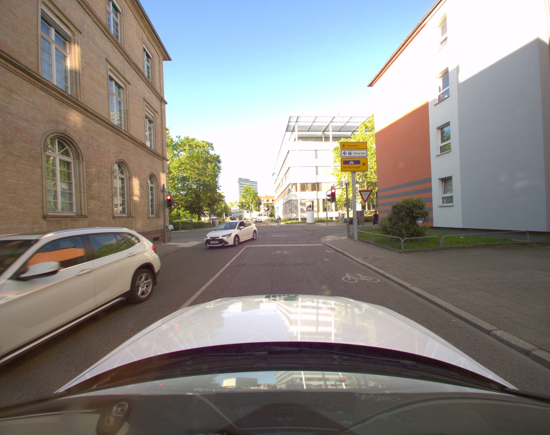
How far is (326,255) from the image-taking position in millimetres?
8162

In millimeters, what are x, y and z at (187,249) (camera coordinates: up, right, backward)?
(-1853, -5138, -11595)

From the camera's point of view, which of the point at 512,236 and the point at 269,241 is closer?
the point at 512,236

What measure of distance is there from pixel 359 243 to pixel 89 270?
10.1 meters

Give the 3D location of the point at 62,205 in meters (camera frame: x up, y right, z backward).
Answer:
(0.36, -7.57, -7.19)

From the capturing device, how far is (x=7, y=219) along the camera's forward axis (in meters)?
5.40

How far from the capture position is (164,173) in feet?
48.2

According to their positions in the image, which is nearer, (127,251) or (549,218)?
(127,251)

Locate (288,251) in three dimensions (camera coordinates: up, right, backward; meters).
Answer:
(-1.57, 0.42, -9.20)

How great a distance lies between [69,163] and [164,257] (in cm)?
655

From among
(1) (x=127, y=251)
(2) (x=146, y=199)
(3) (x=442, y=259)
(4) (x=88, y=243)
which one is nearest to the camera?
(4) (x=88, y=243)

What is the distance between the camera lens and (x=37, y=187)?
6.17m

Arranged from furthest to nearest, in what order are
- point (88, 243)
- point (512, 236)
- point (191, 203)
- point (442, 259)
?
1. point (191, 203)
2. point (512, 236)
3. point (442, 259)
4. point (88, 243)

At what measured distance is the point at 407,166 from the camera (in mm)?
13645

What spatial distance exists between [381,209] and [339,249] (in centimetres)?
964

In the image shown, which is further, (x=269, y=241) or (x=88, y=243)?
(x=269, y=241)

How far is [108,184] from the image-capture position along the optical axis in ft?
30.0

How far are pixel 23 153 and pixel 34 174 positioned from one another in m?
0.59

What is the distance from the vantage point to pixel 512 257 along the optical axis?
5.82 meters

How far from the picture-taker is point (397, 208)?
8812 mm

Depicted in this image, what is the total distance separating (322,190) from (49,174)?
45.1 m

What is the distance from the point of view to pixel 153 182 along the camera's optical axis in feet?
44.8

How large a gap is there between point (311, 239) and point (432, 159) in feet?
27.3
